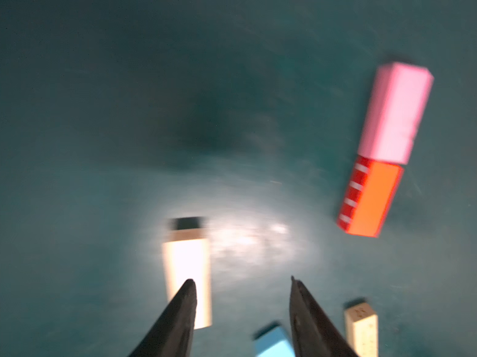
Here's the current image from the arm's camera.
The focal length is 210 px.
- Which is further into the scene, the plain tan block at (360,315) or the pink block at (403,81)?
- the plain tan block
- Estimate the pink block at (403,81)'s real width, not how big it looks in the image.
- approx. 3.6 cm
